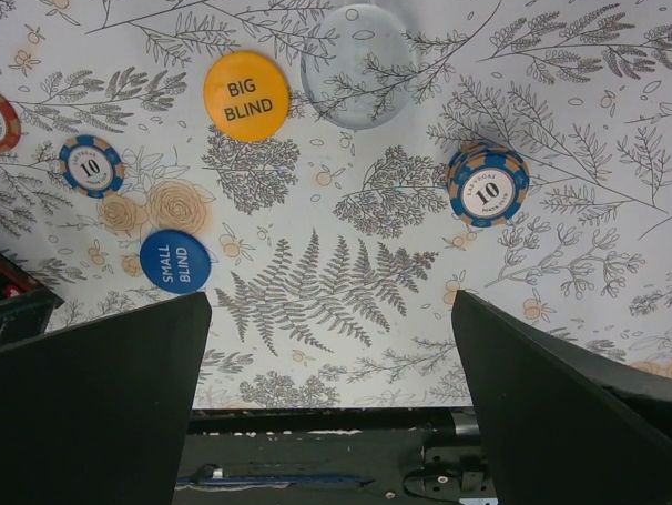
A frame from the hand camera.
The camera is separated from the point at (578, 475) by 7.7 cm.
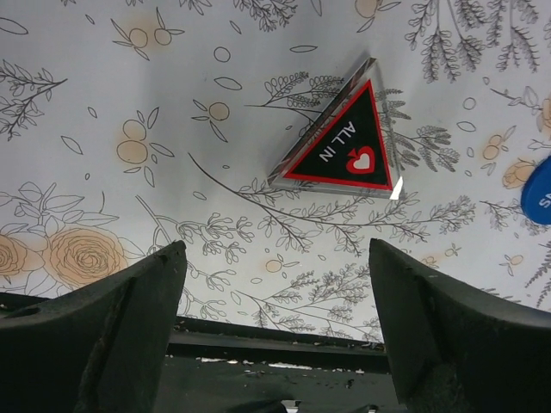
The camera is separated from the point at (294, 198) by 17.1 cm.
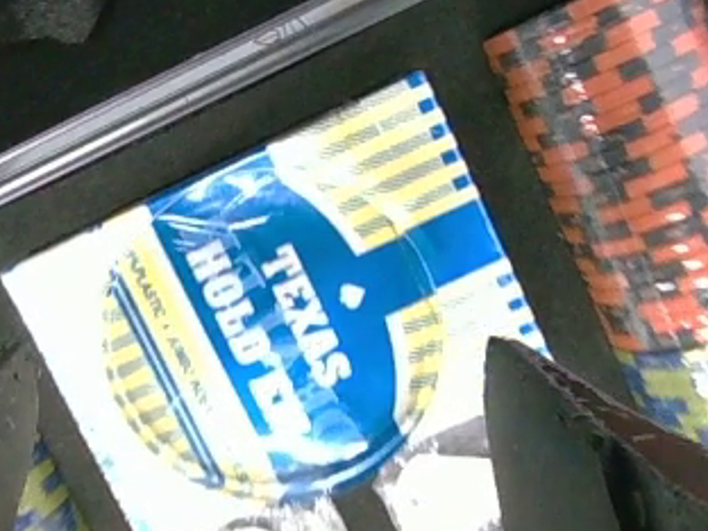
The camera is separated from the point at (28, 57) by 16.1 cm.
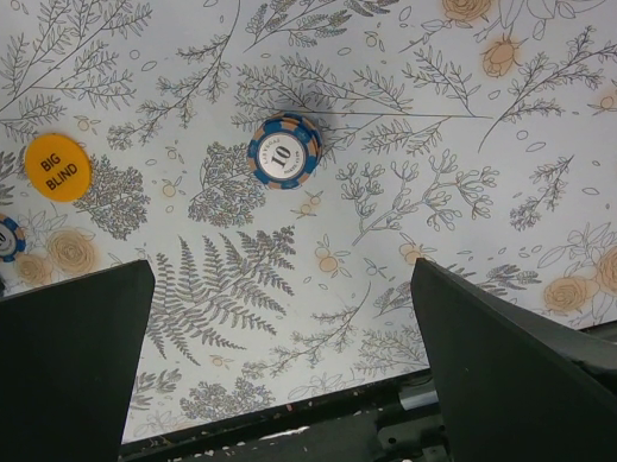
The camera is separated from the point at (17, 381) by 9.4 cm.
